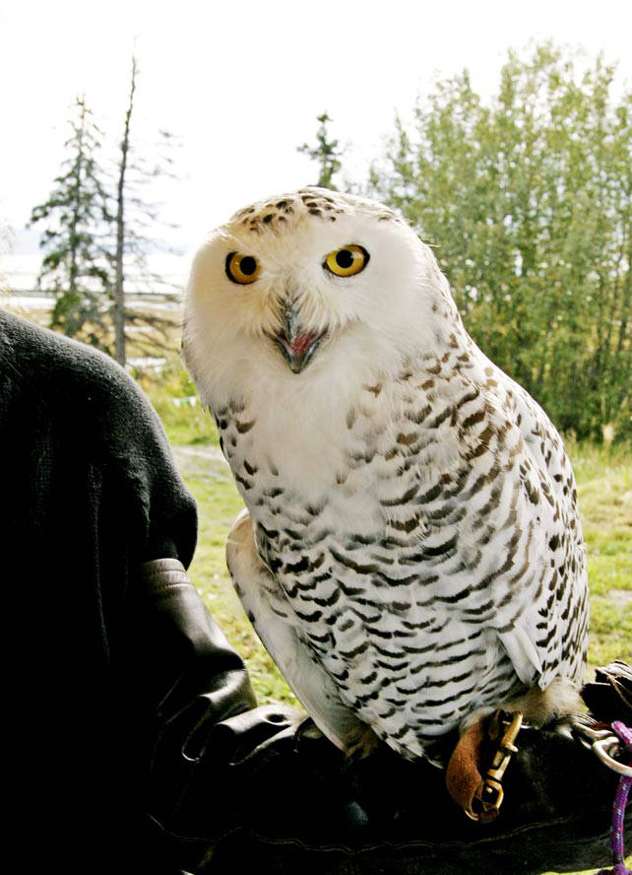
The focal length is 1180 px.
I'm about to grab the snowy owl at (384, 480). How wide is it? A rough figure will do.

Approx. 225mm.

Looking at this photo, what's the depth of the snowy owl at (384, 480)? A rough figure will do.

Approx. 775mm.

